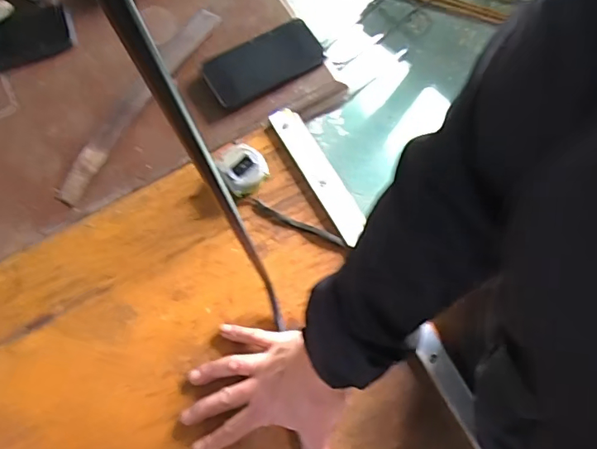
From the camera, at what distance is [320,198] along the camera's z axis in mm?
651

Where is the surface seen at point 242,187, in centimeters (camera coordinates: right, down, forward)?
(-6.9, -4.5, 63.6)

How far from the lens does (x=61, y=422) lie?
1.900 ft

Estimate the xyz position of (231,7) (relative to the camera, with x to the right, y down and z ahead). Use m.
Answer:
(-0.099, -0.318, 0.758)

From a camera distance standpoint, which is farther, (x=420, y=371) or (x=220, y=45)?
(x=220, y=45)

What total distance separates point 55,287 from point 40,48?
1.159 feet

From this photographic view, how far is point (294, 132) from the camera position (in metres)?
0.68

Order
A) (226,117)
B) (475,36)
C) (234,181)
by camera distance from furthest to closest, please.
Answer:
(475,36) > (226,117) > (234,181)

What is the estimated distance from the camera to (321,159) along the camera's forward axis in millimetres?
661

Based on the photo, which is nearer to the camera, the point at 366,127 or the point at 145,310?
the point at 145,310

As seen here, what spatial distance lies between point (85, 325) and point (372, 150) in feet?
3.70

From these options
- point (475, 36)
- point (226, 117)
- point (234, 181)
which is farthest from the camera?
point (475, 36)

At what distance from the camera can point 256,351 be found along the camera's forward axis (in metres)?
0.58

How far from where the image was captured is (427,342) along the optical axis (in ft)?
1.92

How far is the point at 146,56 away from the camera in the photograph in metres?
0.20

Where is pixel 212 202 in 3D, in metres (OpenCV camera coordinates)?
(-0.109, -0.028, 0.655)

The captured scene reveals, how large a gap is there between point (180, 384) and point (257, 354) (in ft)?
0.33

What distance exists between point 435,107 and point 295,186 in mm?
1041

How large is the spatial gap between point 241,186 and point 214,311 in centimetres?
15.4

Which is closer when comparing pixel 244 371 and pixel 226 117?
pixel 244 371

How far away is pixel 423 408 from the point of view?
585 mm

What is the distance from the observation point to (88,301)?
24.52 inches

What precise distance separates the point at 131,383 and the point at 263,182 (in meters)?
0.28
